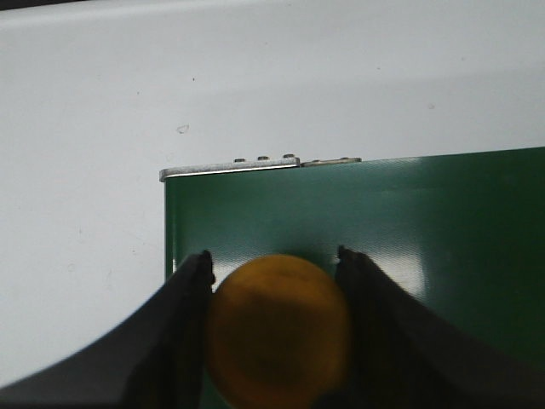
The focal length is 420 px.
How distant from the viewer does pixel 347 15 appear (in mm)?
320

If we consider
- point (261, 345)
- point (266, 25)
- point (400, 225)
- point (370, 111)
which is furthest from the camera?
point (266, 25)

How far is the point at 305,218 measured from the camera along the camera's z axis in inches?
8.80

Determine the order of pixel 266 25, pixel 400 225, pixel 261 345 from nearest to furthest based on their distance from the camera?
pixel 261 345 → pixel 400 225 → pixel 266 25

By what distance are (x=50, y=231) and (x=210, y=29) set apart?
193mm

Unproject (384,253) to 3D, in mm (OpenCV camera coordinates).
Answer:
(57, 35, 216)

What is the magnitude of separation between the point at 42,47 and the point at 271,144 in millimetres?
204

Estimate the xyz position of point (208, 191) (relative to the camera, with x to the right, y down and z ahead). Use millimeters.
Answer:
(-36, 3, 230)

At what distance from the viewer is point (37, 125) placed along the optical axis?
32.4 cm

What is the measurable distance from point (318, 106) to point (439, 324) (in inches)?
9.39

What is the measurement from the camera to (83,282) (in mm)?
296

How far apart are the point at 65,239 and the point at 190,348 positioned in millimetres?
247

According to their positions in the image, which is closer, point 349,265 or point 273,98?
point 349,265

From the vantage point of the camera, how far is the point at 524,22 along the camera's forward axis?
1.001 feet

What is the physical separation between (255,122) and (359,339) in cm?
22.3

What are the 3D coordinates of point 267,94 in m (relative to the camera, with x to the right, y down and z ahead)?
(-0.004, -0.068, 0.312)

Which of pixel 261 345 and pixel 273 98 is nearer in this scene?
pixel 261 345

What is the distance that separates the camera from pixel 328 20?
0.32 m

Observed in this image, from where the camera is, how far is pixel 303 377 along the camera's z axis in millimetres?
102

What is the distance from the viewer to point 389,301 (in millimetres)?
93

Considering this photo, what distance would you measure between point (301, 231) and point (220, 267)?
1.87 inches

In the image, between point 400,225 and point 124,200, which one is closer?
point 400,225

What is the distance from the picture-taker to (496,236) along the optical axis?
0.21 m
